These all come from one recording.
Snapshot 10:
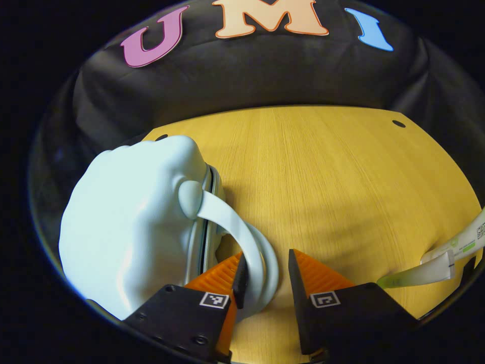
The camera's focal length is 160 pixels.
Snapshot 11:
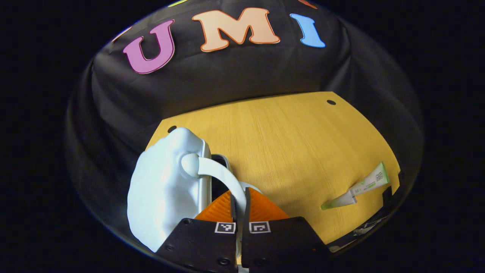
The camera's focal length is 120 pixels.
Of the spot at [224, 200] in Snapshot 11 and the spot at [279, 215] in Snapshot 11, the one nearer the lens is the spot at [279, 215] in Snapshot 11.
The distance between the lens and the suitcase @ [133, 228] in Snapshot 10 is 9.4 centimeters.
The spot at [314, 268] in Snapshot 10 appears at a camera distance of 8.7 centimeters.
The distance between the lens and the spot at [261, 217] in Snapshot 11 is 7.4 centimeters.
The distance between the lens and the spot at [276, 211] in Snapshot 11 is 8.0 centimeters.
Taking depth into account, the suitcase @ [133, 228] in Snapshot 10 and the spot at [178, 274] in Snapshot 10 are 5.7 centimeters apart.
